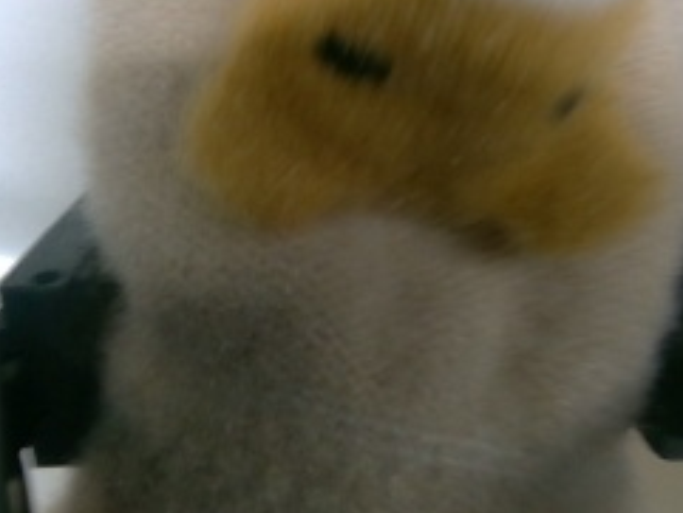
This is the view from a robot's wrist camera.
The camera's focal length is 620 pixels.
> For this image, is pixel (562,194) less than 0.037 m away from the camera?
no
> Along the viewing direction, how far away is the blurred plush toy at (392,310)? A rough figure will do.
0.08 m from the camera.
> Please tell me the depth of pixel (596,389) as seen from the camera. A rough figure will do.
Pixel (596,389) sits about 0.08 m away.
> Need depth of pixel (412,282) from the camera. A rough figure will do.
It's about 0.08 m away.
> Looking at this photo, what's the depth of pixel (171,437)? A rough figure will do.
Looks like 0.07 m.
> Any idea how far pixel (488,256) is from pixel (412,282)? A rough figure will do.
0.01 m
> Between the blurred plush toy at (392,310) and pixel (596,389), how far is it? A rough figure will do.
I get 0.03 m.
> the depth at pixel (488,256)? A rough figure will do.
The depth is 0.08 m.
